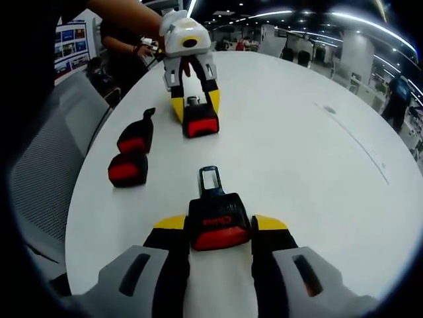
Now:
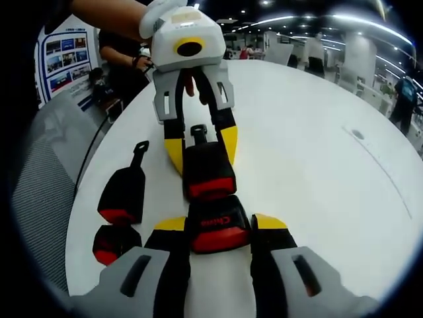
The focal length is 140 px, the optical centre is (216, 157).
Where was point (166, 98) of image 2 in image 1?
[172, 74]
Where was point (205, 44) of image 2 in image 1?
[199, 40]
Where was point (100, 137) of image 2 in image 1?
[108, 110]
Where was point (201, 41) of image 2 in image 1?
[196, 38]
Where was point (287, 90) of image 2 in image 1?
[272, 76]
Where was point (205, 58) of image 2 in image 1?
[198, 49]
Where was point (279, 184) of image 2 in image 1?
[251, 129]
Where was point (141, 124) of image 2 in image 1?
[146, 99]
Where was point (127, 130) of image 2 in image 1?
[134, 104]
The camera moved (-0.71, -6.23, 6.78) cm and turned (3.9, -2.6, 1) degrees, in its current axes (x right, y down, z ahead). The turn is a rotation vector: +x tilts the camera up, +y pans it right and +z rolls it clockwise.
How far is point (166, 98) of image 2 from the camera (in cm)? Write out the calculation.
In image 1: (172, 74)
Lens distortion: too large to triangulate
Depth ~ 14.5 cm
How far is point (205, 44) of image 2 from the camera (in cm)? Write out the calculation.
In image 1: (199, 40)
Lens distortion: too large to triangulate
Depth ~ 10.0 cm
